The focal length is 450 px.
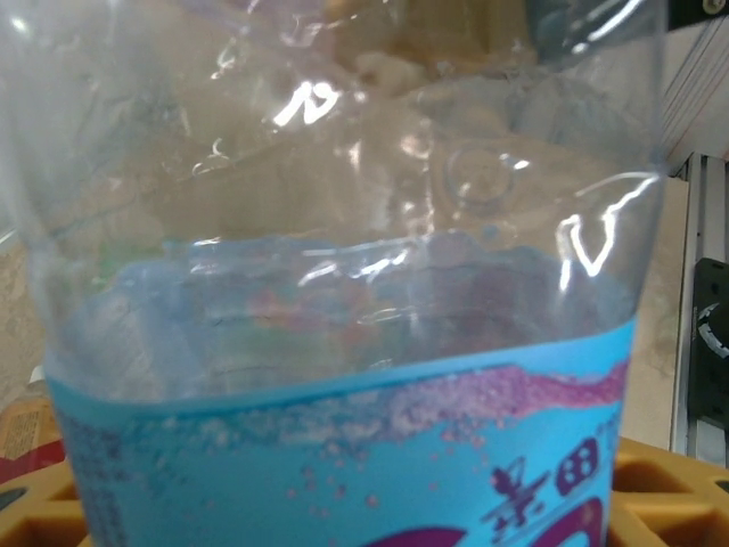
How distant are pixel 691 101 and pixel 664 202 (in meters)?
0.146

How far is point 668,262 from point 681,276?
0.020 metres

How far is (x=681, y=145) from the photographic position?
2.042 ft

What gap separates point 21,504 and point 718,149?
2.610 ft

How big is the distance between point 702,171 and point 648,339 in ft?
1.024

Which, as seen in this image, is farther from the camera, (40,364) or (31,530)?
(40,364)

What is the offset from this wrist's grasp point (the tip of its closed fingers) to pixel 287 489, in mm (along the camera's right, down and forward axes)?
(-6, -17, -59)

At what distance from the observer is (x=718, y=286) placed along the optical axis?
46.8 cm

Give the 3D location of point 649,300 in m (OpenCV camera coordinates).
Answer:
(0.310, 0.032, 0.471)

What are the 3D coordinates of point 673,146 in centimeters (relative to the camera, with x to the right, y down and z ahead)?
(44.9, -17.8, 62.8)

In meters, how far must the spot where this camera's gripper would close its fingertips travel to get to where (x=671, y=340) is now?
0.468

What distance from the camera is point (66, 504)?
60mm

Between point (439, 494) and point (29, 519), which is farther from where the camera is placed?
point (29, 519)

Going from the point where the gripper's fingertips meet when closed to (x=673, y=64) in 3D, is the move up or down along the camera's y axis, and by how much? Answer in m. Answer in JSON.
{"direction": "up", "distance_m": 0.297}

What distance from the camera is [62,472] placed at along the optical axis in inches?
2.71

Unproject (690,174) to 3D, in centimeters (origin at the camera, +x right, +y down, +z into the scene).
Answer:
(44.9, -13.0, 59.5)

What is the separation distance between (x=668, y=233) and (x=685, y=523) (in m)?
0.580

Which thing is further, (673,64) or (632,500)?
(673,64)

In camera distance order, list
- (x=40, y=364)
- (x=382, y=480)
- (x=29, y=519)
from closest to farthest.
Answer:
(x=382, y=480) → (x=29, y=519) → (x=40, y=364)

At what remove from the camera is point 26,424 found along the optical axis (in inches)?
12.99

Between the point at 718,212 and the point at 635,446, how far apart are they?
63.4 cm

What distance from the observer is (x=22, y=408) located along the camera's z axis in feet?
1.110

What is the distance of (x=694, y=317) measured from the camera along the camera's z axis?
1.484ft

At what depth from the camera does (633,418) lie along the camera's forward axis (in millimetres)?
392

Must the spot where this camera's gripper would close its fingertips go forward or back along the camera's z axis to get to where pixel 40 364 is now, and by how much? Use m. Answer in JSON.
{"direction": "forward", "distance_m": 0.322}

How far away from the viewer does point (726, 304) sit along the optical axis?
1.393ft

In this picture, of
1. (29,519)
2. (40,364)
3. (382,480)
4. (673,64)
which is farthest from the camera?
(673,64)
